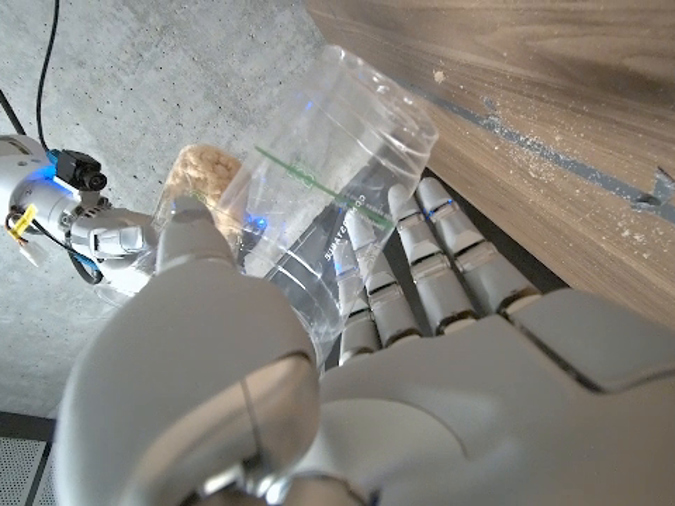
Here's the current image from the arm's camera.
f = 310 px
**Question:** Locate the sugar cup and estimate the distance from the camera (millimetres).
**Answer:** x=203, y=167, 253 millimeters

